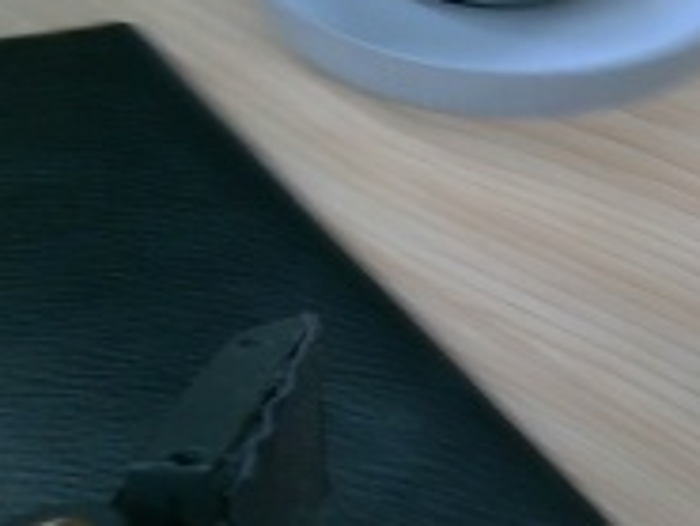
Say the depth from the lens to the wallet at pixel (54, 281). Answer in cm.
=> 18.0
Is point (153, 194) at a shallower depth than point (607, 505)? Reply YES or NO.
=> NO
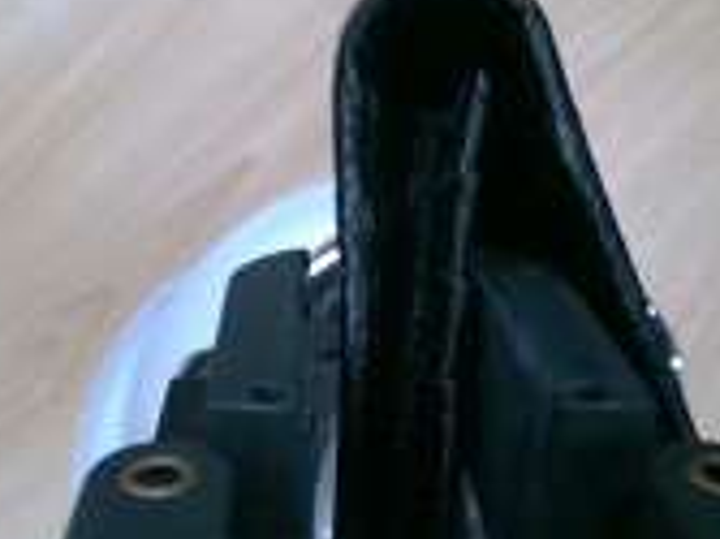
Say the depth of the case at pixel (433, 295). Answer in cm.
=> 9.1
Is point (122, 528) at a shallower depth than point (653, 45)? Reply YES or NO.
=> YES
